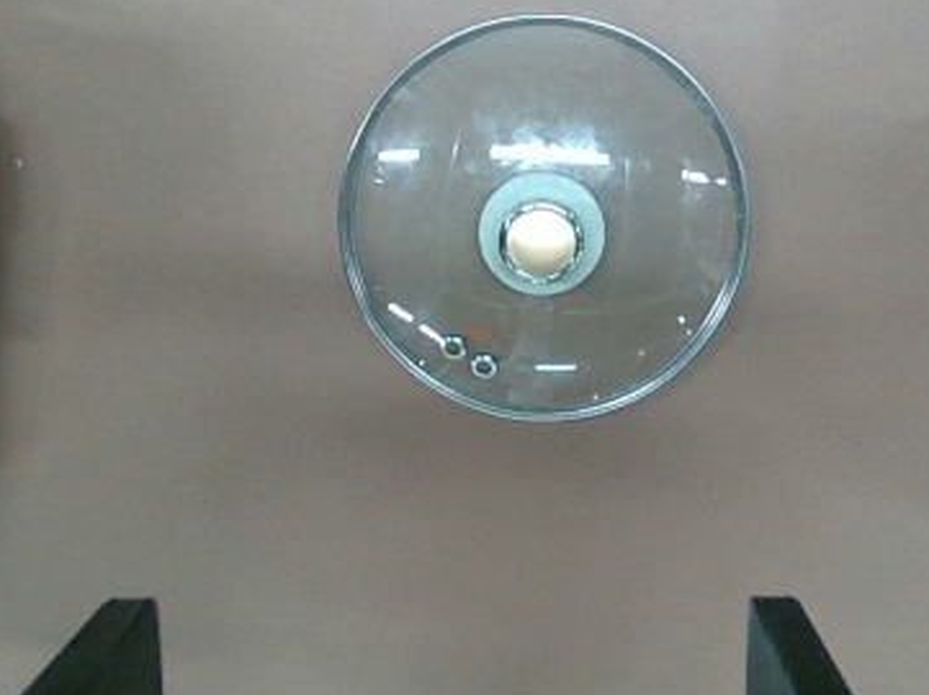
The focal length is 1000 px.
To be level with the lid at (544, 194), the gripper must still advance 39.8 centimetres.
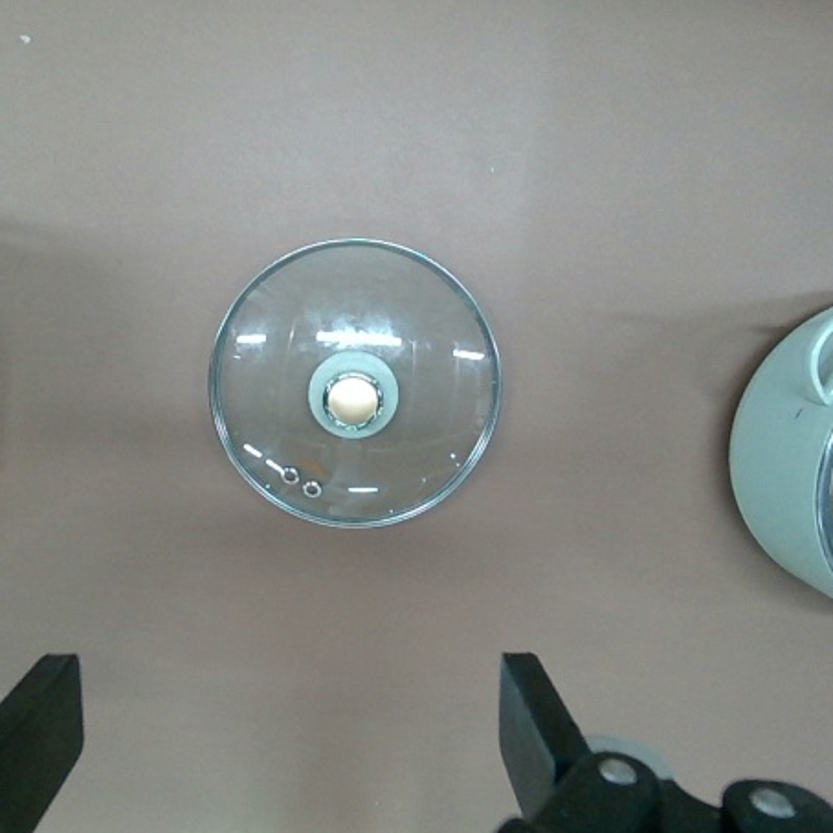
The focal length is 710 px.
To be level with the lid at (355, 369), the gripper must still advance 39.4 centimetres.
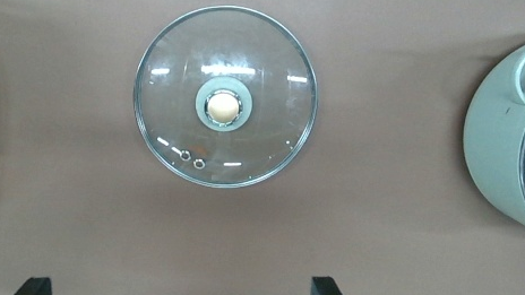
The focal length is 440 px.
To be level with the lid at (225, 94), the gripper must still advance 36.8 centimetres.
